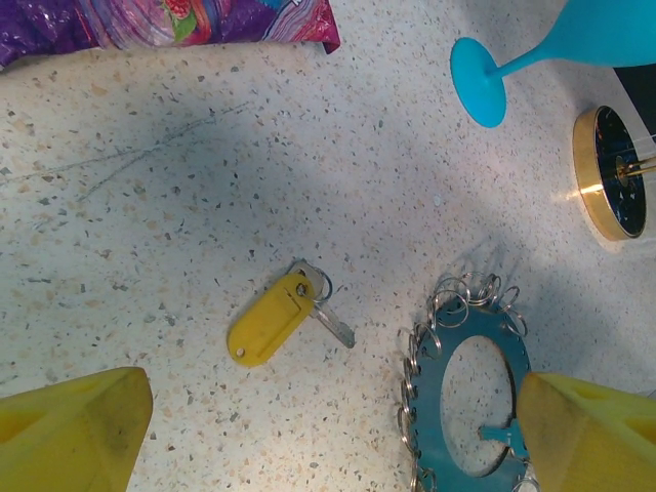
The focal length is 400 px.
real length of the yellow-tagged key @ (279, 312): 0.048 m
